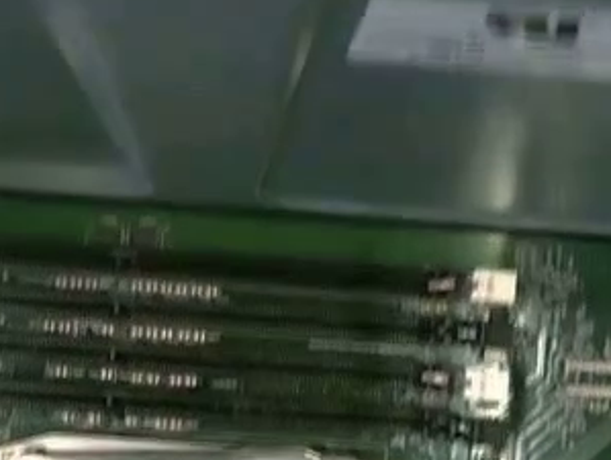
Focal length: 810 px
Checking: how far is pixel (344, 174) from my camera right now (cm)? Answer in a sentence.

Seen from the camera, pixel (344, 174) lies at a depth of 14.8 cm.

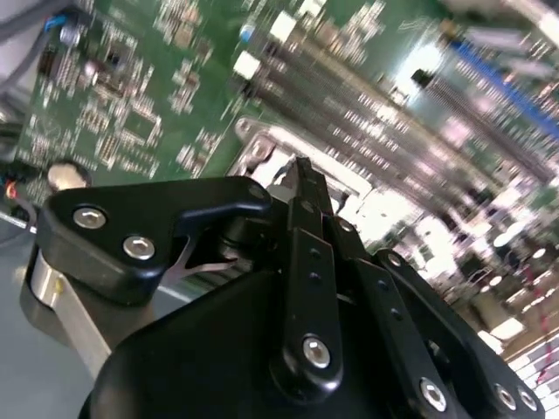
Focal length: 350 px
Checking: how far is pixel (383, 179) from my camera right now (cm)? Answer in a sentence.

Seen from the camera, pixel (383, 179) lies at a depth of 19.0 cm.

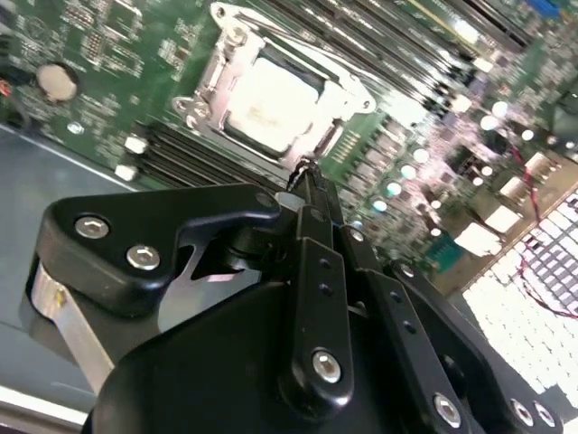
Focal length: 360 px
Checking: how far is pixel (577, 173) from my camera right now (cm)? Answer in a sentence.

Seen from the camera, pixel (577, 173) lies at a depth of 19.7 cm.

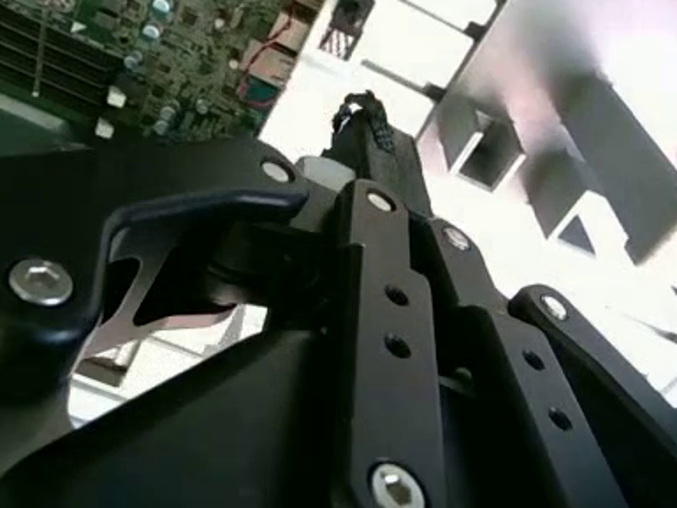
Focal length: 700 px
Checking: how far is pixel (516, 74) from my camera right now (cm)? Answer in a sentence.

Seen from the camera, pixel (516, 74) lies at a depth of 36.6 cm.

